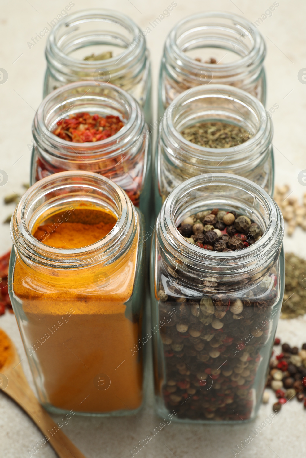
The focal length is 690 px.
- Depth of the glass spice jar at (214,305) from the viewer, in centimetres?
= 24.6
- Say the depth of the surface at (286,346). (Unit: centimetres)
= 32.6
- which is deeper the surface at (185,384) or the surface at (45,267)
= surface at (185,384)
- how far is the glass spice jar at (214,305) from the surface at (171,314) in real life
(Unit: centimetres)
= 1.8
- Depth of the surface at (171,314) from the viewer, in centimetres?
= 25.5
- Estimate the distance that separates the surface at (45,267) and the surface at (286,346). (Unit: centimetres)
= 13.7
